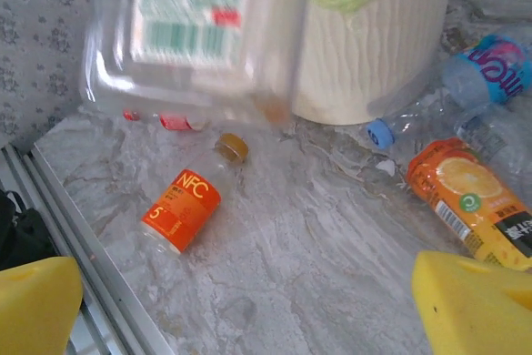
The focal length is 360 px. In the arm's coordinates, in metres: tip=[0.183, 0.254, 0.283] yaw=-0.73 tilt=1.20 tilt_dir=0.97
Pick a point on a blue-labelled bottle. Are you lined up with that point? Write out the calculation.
Blue-labelled bottle: at (496, 68)
Going straight down, the gripper lands: below the image
Gap right in the image ≈ 0.201 m
Gap up in the image ≈ 0.246 m
Image right, in the arm's axes = (cos(yaw), sin(yaw)) = (cos(-0.73), sin(-0.73)) = (0.745, -0.667)
Image up, in the arm's axes = (-sin(yaw), cos(yaw)) = (0.667, 0.745)
Move = gap right * image right + gap up * image up = 0.201 * (0.745, -0.667) + 0.246 * (0.667, 0.745) = (0.314, 0.049) m
Target = tip + move = (0.183, 0.254) + (0.314, 0.049) = (0.497, 0.303) m
Distance to move = sqrt(0.314^2 + 0.049^2) = 0.318 m
Lined up (within 0.02 m)? 0.318 >= 0.02, so no
